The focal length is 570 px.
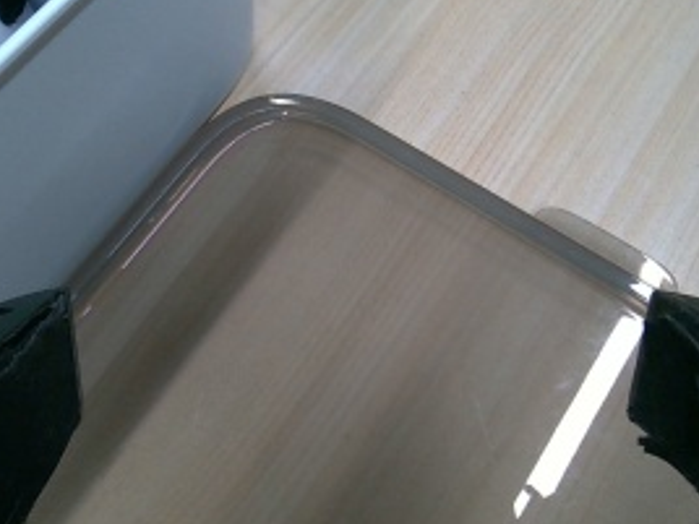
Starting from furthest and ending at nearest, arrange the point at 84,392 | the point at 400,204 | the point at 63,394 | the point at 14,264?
the point at 400,204 > the point at 84,392 > the point at 14,264 > the point at 63,394

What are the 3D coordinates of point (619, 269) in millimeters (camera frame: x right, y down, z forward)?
(77, 2, 168)

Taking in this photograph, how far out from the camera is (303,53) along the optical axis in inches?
7.54

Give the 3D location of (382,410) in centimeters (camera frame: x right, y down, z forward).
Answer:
(0.8, 4.0, 15.1)

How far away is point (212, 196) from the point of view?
170 mm

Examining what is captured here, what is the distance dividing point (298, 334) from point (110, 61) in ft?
0.272

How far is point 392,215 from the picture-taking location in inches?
6.76

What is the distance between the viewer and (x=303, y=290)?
0.162 m

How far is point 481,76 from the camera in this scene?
0.191m

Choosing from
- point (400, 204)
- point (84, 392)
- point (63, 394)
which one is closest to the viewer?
point (63, 394)

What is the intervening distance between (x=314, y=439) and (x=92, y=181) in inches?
3.41

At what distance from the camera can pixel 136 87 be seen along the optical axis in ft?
0.428

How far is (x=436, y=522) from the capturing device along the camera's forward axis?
14.2 centimetres

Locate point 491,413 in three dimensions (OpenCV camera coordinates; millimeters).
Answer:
(37, 40, 152)

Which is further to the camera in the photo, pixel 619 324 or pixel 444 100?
pixel 444 100

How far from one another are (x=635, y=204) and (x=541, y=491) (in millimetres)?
89

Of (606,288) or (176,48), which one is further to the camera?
(606,288)

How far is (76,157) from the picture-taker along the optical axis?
4.92 inches

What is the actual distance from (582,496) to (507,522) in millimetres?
21

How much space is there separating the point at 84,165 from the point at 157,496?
8.5 cm

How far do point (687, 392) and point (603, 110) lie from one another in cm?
13.2

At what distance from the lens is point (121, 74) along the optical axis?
0.402 feet

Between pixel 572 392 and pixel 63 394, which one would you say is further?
pixel 572 392
